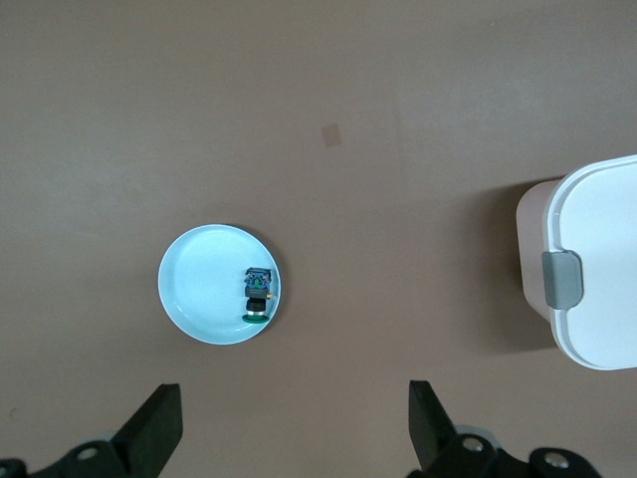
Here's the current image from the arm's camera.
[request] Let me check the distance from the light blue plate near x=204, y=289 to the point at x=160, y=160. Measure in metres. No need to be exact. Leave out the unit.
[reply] 0.20
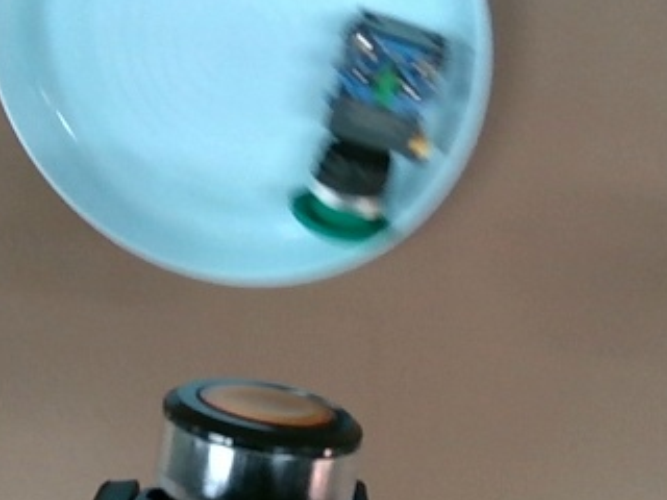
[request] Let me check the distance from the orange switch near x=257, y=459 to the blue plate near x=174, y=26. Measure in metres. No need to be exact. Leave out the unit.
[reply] 0.21
